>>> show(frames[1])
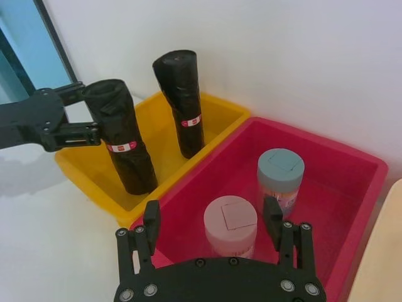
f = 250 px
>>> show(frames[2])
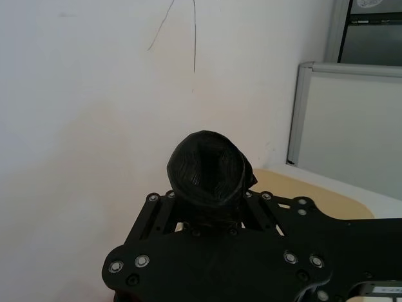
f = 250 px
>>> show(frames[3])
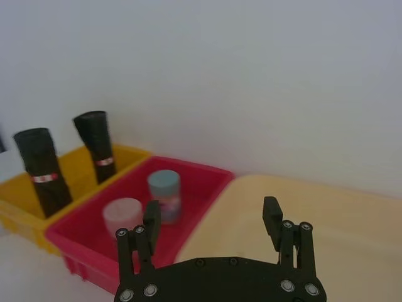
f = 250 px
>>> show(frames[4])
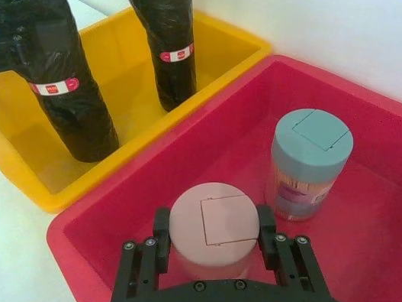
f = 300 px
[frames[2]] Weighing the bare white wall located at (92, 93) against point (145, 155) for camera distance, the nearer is the bare white wall located at (92, 93).
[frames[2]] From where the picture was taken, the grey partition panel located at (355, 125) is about 74.5 cm away.
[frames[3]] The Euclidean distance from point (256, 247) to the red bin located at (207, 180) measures 14.2 cm.
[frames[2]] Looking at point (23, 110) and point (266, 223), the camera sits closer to point (266, 223).
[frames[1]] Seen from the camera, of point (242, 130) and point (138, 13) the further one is point (138, 13).
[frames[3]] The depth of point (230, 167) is 45.0 cm.
